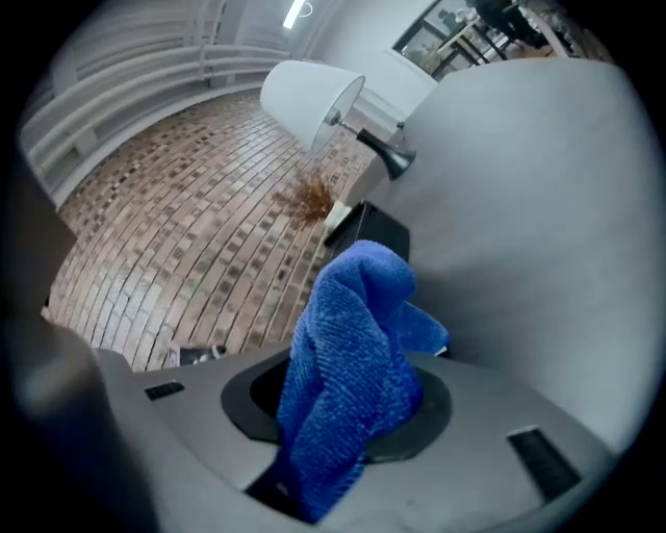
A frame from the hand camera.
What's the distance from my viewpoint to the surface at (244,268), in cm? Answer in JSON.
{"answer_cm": 58.4}
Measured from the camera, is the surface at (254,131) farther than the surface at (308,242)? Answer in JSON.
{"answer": true}
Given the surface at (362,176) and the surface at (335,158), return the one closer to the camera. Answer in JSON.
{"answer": "surface at (362,176)"}
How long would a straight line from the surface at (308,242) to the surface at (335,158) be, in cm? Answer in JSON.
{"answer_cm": 87.6}
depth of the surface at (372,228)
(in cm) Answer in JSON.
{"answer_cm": 17.3}
